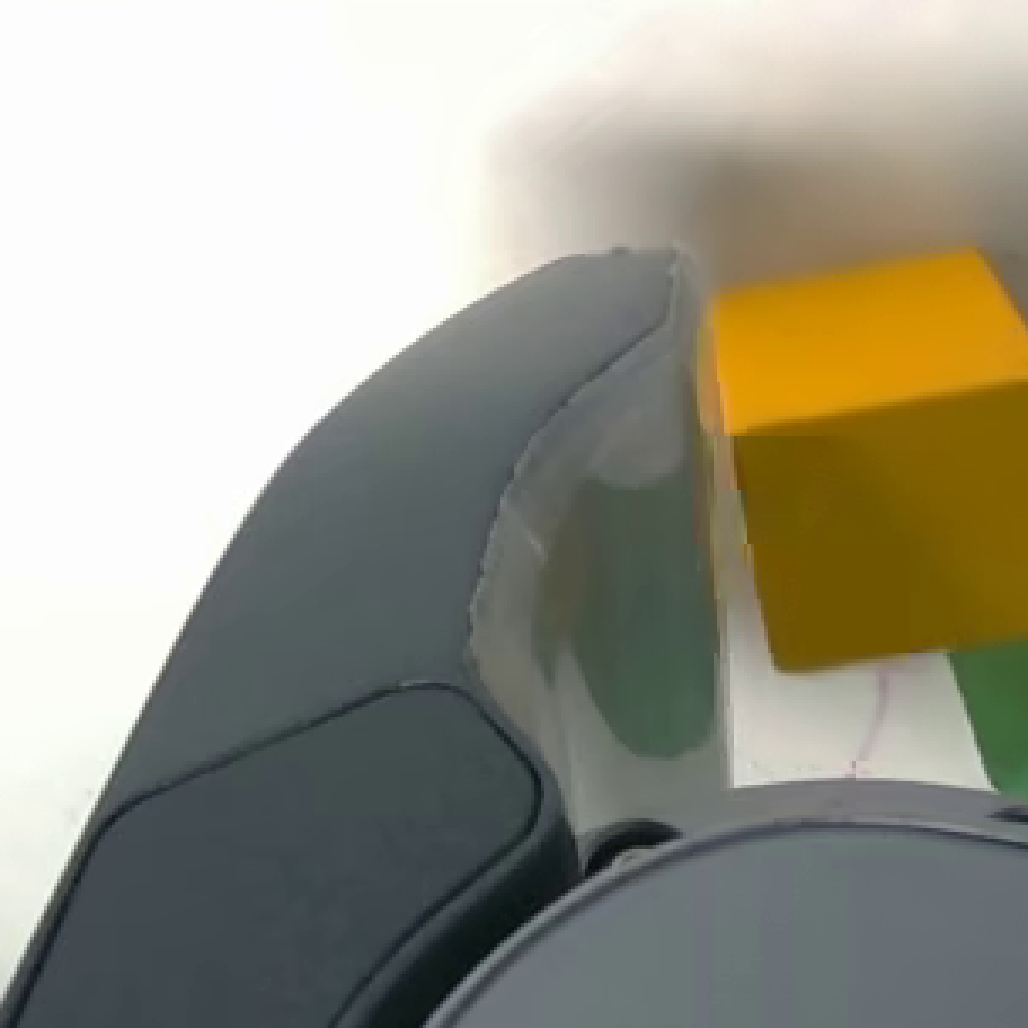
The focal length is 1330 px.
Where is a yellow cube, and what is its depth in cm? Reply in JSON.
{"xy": [891, 417], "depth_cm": 15.8}
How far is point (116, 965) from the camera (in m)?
0.063
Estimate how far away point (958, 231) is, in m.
0.191
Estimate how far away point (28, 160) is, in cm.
18.0
